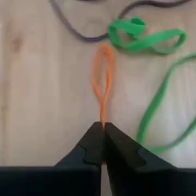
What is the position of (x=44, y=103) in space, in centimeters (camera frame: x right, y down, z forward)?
(-4.2, 0.5, 13.8)

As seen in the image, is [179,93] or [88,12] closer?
[179,93]

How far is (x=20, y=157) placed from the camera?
130mm

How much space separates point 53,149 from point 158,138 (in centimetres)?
7.3

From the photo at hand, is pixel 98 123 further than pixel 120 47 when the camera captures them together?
No

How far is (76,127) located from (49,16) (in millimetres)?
107

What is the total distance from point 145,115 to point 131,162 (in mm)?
63

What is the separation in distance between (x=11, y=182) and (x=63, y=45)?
13.1 cm

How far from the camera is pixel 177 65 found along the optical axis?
0.414 ft

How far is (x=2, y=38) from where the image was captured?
0.17m

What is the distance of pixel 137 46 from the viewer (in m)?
0.13

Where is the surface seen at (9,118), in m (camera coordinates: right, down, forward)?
(-0.073, 0.017, 0.141)

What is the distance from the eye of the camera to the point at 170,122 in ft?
0.38

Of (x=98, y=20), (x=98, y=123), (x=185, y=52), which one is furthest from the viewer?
(x=98, y=20)

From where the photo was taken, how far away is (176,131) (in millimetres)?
115

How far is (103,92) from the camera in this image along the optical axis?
0.429 feet

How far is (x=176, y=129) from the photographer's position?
0.12m

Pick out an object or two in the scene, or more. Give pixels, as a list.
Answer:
- orange rubber band (102, 82)
